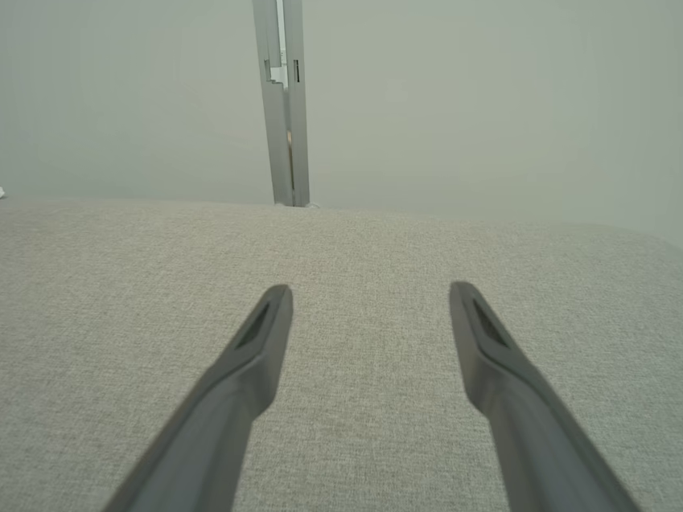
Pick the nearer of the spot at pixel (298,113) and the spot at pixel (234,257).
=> spot at pixel (234,257)
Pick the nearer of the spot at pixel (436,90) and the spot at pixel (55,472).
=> spot at pixel (55,472)
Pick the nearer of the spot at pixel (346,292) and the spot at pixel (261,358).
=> spot at pixel (261,358)
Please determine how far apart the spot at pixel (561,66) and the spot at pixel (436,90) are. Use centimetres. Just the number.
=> 20.6
